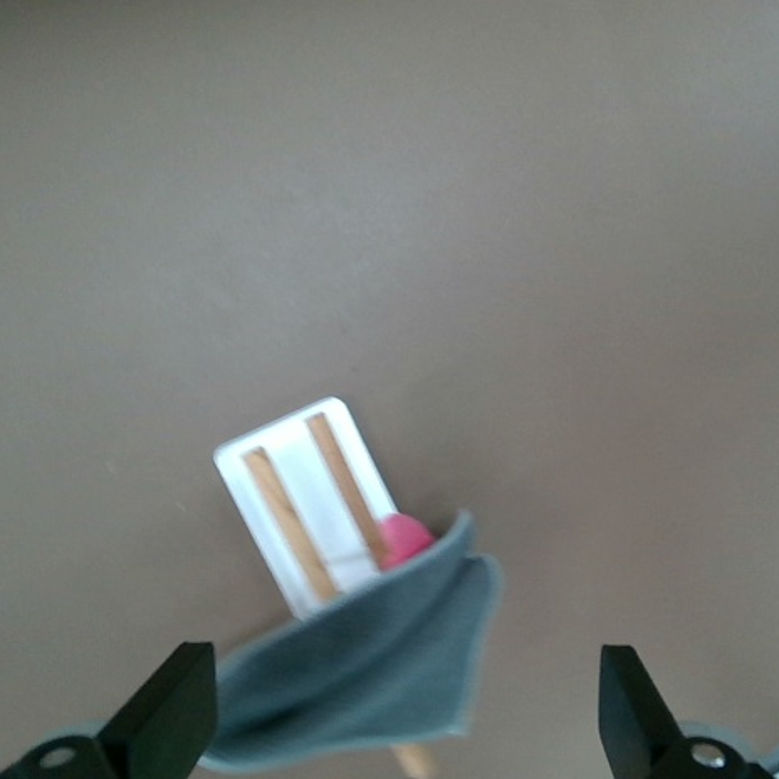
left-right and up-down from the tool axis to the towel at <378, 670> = 3.7 cm to the left; 12.0 cm down
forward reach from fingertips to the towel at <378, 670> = 23.0 cm
